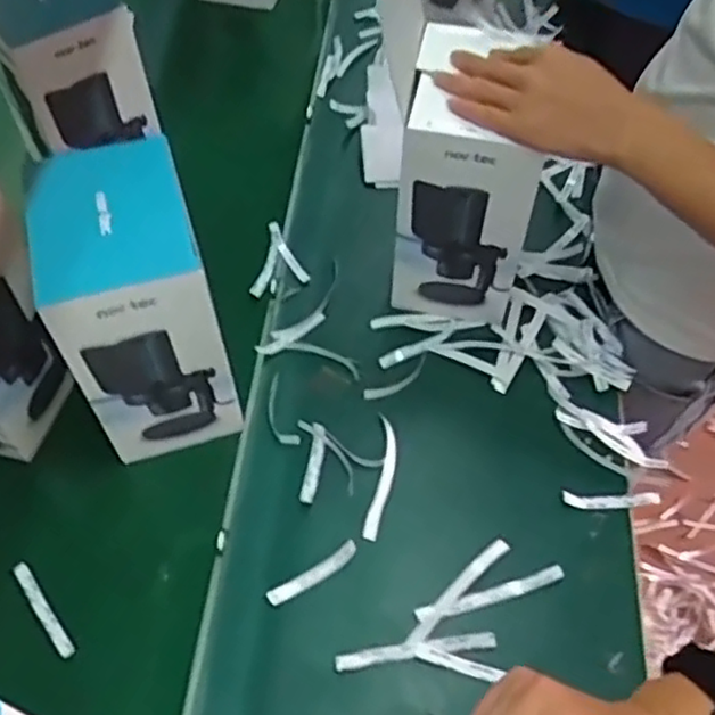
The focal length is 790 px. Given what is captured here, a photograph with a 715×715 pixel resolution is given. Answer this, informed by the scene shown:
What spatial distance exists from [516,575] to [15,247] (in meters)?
0.483

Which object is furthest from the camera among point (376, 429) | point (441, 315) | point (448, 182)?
point (441, 315)

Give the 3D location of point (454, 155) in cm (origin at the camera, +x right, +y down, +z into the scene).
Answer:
(7.9, -16.3, 63.4)

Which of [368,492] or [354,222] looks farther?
[354,222]

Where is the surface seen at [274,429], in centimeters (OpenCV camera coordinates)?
(-7.7, 6.7, 72.9)

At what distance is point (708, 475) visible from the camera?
1.540 meters

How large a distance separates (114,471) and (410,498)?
295mm

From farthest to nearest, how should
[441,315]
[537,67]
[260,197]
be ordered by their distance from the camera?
[260,197] > [441,315] > [537,67]

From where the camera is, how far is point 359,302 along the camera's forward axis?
82.3cm

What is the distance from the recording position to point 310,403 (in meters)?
0.747

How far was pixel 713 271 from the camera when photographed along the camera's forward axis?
0.706 meters

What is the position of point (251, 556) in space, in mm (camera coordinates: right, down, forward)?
(-89, 165, 656)

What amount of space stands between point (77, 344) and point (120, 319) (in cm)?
3.9

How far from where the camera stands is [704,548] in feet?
4.796

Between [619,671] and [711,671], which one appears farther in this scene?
[619,671]

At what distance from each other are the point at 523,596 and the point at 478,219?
32.1cm

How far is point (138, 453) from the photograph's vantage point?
28.12 inches

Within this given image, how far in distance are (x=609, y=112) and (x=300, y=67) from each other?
29.18 inches

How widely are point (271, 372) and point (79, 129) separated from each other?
31.5 cm

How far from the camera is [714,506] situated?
1.516m

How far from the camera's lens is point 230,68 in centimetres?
118.3

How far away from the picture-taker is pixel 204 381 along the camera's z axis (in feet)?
2.163

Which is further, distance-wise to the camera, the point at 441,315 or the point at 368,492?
the point at 441,315
